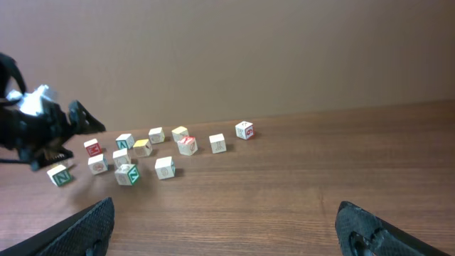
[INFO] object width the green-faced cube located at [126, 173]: 43 millimetres
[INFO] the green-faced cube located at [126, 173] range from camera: 425 millimetres
